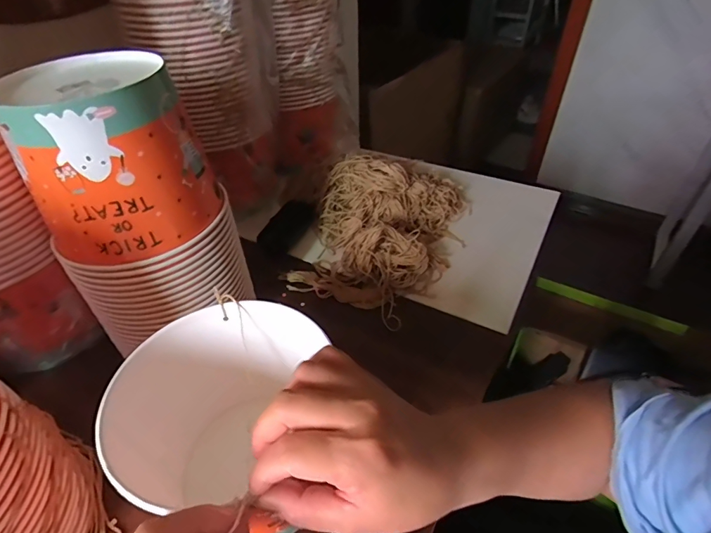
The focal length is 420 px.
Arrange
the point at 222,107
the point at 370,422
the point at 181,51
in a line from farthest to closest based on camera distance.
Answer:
1. the point at 222,107
2. the point at 181,51
3. the point at 370,422

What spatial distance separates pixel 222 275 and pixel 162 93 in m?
0.18

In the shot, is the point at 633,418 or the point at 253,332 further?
the point at 253,332

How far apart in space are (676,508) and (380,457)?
21.2 cm

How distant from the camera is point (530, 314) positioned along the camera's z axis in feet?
2.72

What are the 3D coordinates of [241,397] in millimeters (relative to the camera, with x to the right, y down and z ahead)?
(-108, 124, 391)

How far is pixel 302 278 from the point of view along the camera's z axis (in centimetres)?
56.1

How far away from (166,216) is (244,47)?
0.28 meters

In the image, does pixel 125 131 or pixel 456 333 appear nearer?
pixel 125 131

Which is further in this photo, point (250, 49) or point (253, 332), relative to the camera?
point (250, 49)

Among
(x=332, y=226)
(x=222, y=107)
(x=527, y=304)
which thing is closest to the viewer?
(x=222, y=107)

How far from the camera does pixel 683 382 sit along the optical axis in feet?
2.27

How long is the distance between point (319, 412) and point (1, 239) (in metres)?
0.34

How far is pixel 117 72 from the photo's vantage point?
1.132ft

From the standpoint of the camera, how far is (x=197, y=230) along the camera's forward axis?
1.230ft

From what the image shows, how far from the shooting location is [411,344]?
0.49m

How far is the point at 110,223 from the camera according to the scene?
33.2 centimetres

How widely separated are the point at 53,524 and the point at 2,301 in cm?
21.4

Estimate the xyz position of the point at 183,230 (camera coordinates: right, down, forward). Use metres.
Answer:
(-0.154, -0.032, 0.366)

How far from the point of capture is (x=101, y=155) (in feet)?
1.00

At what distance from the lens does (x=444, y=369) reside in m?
0.47

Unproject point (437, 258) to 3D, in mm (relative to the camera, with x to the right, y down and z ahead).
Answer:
(112, -11, 571)

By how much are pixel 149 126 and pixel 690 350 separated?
3.097ft
